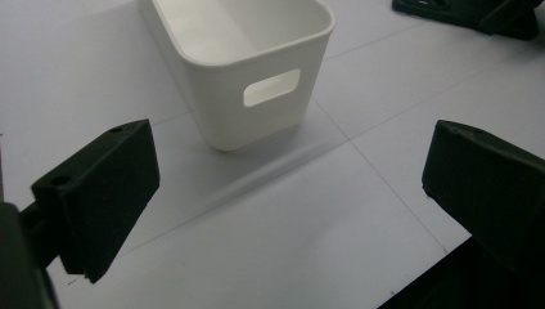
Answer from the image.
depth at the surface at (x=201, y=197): 20.1 centimeters
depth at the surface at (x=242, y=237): 18.6 centimeters
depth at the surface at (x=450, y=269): 18.3 centimeters
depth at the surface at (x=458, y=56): 30.2 centimeters
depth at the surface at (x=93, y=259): 6.3 centimeters
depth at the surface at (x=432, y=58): 29.8 centimeters
